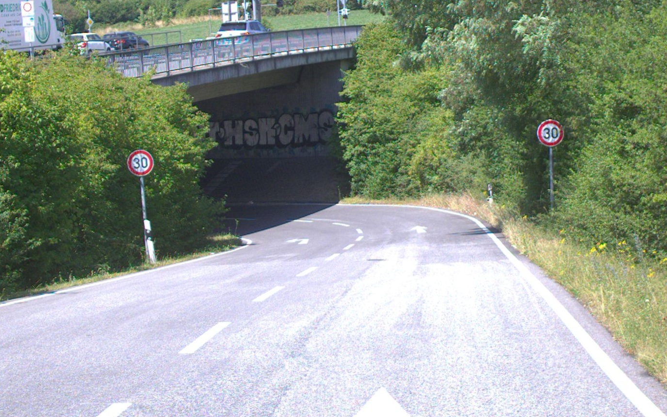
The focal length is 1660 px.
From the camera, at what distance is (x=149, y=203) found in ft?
128

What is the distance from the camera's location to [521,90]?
1487 inches

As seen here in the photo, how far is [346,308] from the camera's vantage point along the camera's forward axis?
1840cm

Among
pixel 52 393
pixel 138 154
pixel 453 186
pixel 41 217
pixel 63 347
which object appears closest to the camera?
pixel 52 393

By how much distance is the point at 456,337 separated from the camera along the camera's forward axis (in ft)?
48.8

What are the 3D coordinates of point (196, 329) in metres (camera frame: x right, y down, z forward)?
(-1.35, 1.19, 16.38)

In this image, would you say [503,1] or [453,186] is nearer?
[503,1]

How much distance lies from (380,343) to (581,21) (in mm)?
14519

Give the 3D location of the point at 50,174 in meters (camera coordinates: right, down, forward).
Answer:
(-5.30, -0.63, 31.18)

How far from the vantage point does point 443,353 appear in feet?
44.7

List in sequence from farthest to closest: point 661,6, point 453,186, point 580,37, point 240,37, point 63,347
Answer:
point 240,37, point 453,186, point 580,37, point 661,6, point 63,347

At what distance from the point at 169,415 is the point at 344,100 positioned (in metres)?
68.1

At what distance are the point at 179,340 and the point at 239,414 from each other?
5.01 meters

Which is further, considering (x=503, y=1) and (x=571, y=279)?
(x=503, y=1)

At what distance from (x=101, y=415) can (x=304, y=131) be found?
69.4m

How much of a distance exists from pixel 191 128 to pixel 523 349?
3184 cm

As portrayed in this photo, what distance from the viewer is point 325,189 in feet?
241

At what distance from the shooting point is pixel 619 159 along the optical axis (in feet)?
76.6

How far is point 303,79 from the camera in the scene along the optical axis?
255 ft

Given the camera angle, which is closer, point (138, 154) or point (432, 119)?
point (138, 154)

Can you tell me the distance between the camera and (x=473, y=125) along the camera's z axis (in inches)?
2128

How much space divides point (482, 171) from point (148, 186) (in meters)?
23.3

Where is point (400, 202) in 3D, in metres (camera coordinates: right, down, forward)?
(2.69, -0.25, 66.16)
